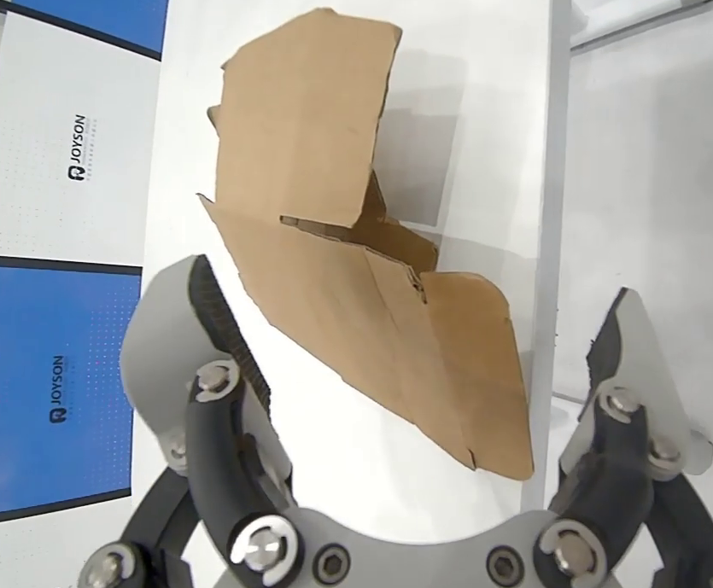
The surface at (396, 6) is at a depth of 18.4 cm.
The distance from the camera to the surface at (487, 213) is 13.9 cm.
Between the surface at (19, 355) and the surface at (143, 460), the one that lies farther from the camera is the surface at (19, 355).
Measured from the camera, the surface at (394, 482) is 16.9 cm away.
